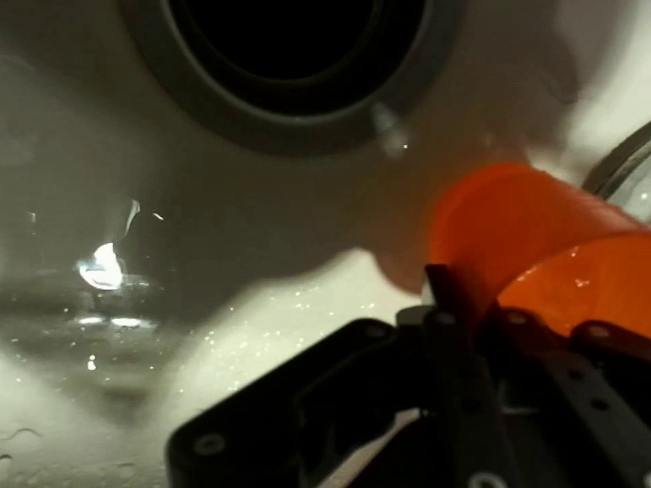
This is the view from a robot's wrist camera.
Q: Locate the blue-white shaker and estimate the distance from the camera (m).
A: Blue-white shaker not visible
Q: Point to the orange cup.
A: column 531, row 217
